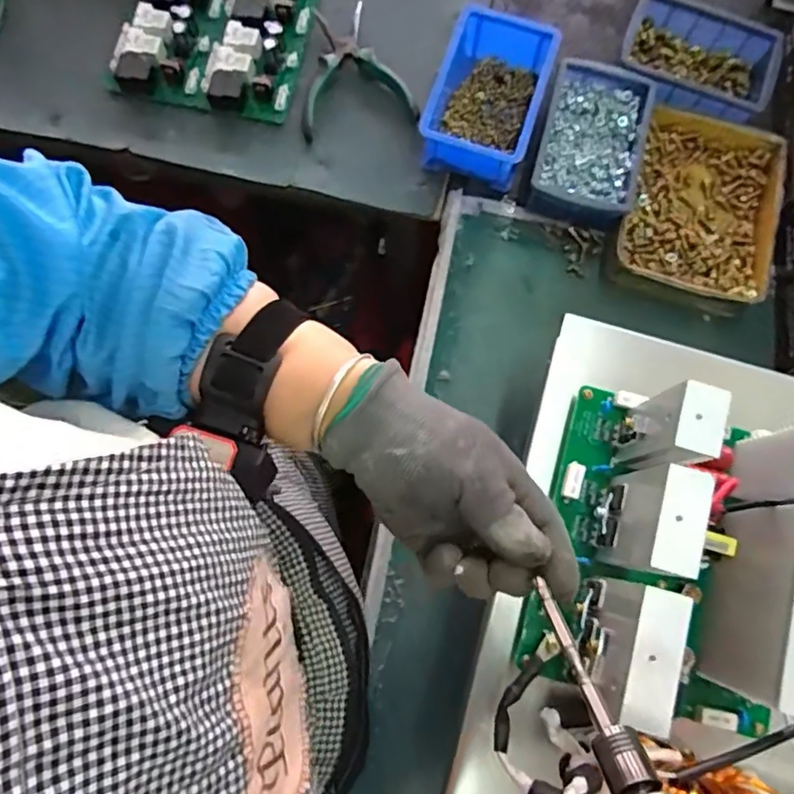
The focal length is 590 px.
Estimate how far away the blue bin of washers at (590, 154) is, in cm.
56.9
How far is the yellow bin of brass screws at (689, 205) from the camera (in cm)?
56.6
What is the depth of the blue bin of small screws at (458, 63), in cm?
57.0
